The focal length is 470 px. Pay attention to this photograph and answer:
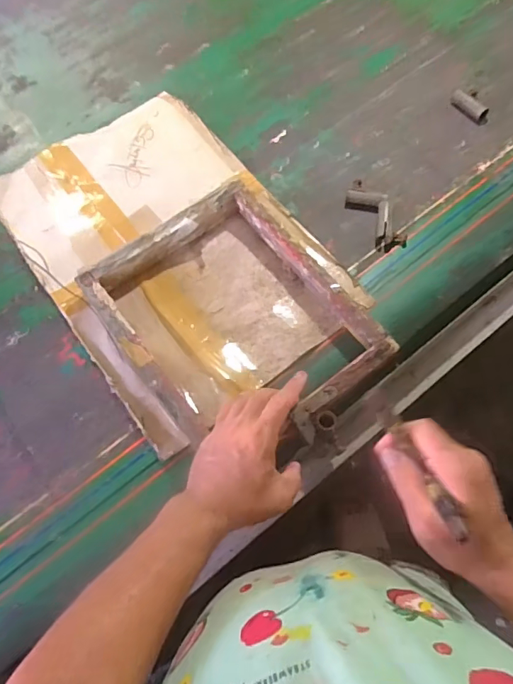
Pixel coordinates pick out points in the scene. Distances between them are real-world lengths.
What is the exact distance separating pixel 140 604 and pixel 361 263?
49.4 cm

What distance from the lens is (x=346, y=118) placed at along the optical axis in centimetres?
78.2

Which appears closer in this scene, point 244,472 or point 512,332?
point 244,472

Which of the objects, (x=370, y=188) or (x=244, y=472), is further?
(x=370, y=188)

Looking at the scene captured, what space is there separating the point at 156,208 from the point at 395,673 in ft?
2.081

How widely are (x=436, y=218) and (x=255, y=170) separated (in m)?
0.284

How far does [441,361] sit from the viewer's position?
60.8cm

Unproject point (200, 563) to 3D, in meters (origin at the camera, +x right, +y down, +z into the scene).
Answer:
(-0.049, 0.192, 0.410)

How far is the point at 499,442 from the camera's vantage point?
1.505 meters

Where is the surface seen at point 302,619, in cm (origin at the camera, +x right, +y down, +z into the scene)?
(3.2, 19.4, 33.1)

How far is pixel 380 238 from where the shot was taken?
673 mm

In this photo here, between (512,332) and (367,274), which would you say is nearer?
(367,274)

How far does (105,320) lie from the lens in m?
0.592

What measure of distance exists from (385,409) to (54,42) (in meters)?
0.916

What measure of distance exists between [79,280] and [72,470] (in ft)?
0.789

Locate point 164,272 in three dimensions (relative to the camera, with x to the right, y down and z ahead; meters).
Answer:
(-0.131, -0.098, 0.669)

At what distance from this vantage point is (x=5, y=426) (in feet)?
1.951

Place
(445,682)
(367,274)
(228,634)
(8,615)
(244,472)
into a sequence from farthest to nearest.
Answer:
(367,274)
(8,615)
(244,472)
(228,634)
(445,682)

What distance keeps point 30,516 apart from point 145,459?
0.148 metres

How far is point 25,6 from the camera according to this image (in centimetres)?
95.4

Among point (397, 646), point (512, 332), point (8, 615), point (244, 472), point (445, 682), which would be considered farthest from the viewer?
point (512, 332)

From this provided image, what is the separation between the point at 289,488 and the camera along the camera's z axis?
0.473 m

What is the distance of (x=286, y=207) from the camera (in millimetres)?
705
